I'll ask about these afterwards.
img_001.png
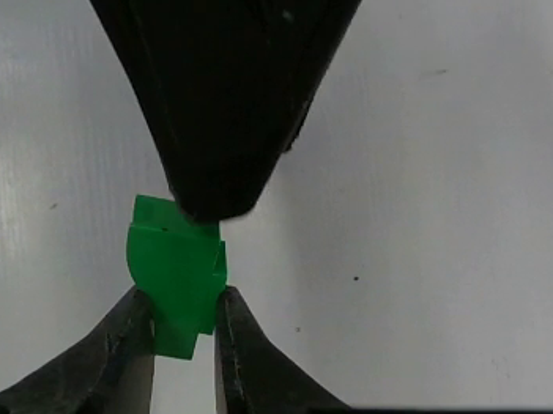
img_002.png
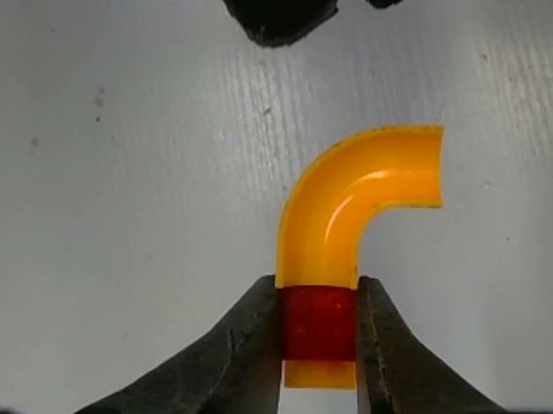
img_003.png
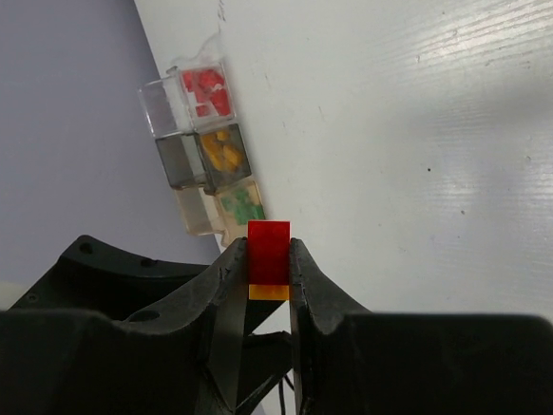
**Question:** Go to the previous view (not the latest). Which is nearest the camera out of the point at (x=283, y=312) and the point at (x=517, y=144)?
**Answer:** point at (x=283, y=312)

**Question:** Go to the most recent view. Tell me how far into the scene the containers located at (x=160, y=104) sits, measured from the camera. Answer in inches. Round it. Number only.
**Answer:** 23

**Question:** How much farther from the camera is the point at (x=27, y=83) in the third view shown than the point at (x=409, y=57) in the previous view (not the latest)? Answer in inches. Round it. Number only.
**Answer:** 11

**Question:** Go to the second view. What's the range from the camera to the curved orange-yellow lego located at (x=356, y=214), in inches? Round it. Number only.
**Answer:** 5

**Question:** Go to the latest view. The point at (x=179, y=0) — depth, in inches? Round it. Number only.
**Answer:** 20

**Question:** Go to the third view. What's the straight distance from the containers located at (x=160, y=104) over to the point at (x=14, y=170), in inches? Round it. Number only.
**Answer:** 10

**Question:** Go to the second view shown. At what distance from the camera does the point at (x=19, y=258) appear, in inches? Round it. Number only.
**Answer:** 13

